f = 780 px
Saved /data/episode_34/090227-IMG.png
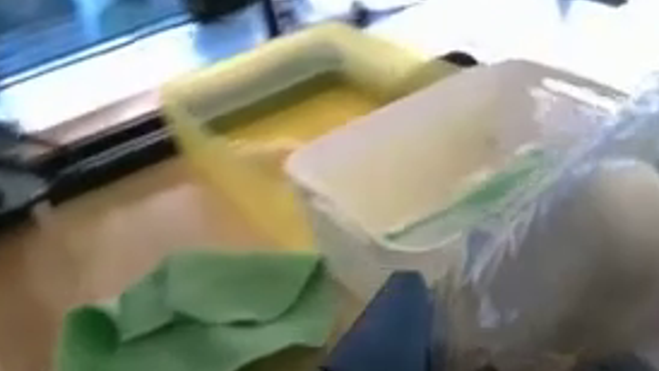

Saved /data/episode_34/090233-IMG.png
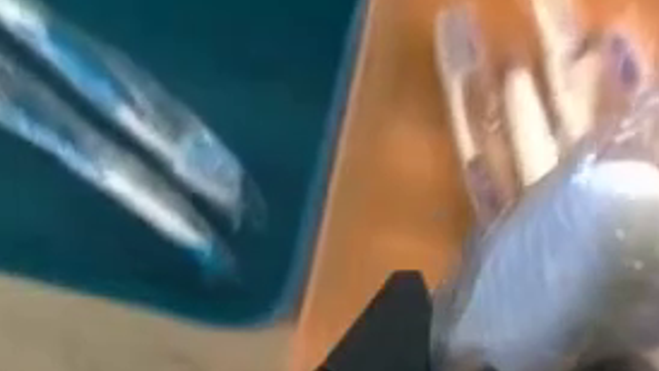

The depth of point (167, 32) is 33.5 centimeters.
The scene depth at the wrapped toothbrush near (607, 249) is 6.3 centimeters.
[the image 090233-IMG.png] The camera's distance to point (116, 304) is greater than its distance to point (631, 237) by 24.9 centimeters.
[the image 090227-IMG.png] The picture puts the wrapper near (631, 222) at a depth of 6.2 centimeters.
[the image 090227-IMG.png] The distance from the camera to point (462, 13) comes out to 326.9 centimeters.
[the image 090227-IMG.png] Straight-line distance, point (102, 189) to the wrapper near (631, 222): 65.9 centimeters.
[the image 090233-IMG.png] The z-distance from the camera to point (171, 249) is 31.1 centimeters.
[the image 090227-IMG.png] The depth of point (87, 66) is 350.5 centimeters.
